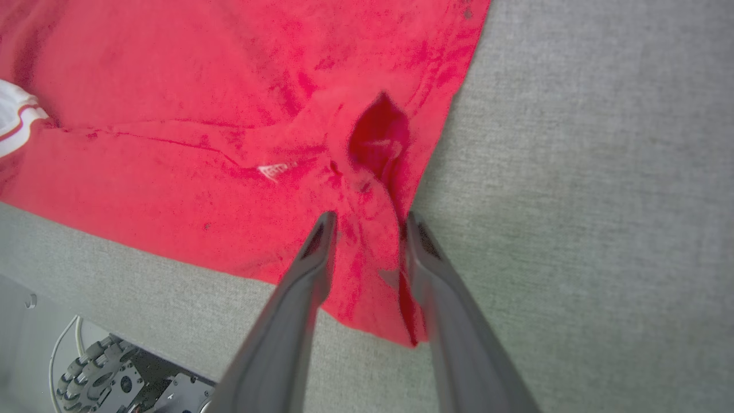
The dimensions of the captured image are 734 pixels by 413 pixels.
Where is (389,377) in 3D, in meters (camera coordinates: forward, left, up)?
(0.132, -0.011, -0.083)

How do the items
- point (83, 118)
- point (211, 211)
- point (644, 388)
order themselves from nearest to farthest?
point (644, 388), point (211, 211), point (83, 118)

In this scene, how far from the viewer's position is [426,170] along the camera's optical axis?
0.129 m

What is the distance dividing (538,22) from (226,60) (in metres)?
0.161

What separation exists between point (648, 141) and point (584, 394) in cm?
10.7

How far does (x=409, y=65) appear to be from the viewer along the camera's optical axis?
0.435 feet

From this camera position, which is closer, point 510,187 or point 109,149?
point 510,187

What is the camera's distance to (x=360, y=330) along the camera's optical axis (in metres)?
0.135

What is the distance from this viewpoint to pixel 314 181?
5.40 inches

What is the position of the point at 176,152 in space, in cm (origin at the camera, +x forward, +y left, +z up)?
(16.0, 11.0, 3.0)

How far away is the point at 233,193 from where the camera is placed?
150 millimetres

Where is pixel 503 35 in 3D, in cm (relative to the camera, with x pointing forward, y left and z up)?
(12.5, -6.2, 7.6)

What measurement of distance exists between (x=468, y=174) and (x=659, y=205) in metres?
0.075

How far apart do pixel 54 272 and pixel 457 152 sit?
296 millimetres

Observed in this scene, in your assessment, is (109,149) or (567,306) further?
(109,149)

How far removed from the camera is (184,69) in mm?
167

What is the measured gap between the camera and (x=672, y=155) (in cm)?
10.7

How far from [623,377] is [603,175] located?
0.083m

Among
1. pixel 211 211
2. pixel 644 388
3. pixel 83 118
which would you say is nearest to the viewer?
pixel 644 388

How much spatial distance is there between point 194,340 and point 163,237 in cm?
6.5

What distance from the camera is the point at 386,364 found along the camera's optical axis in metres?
0.132

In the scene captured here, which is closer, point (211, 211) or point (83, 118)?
point (211, 211)

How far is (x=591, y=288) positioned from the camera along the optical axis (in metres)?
0.111
